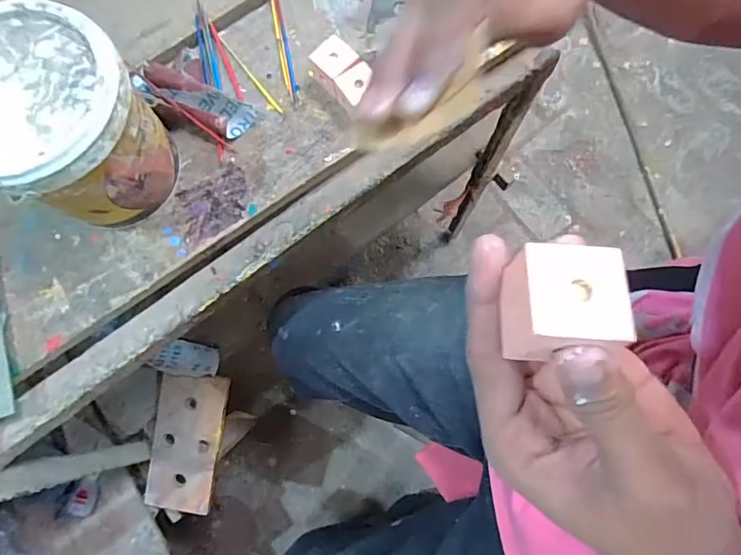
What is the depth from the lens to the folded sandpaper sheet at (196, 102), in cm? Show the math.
Edges: (131, 74), (250, 127)
True size across the line of sight ~ 11.3 cm
Size in pixels = sqrt((250 - 131)**2 + (127 - 74)**2) = 130 px
Focal length ~ 500 px
Distance = focal length * true size / size in pixels = 500 * 11.3 / 130 = 43.5 cm
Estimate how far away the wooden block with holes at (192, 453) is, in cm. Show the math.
Edges: (196, 377), (175, 510)
True size across the line of sight ~ 18.5 cm
Size in pixels = sqrt((196 - 175)**2 + (510 - 377)**2) = 135 px
Distance = focal length * true size / size in pixels = 500 * 18.5 / 135 = 68.5 cm
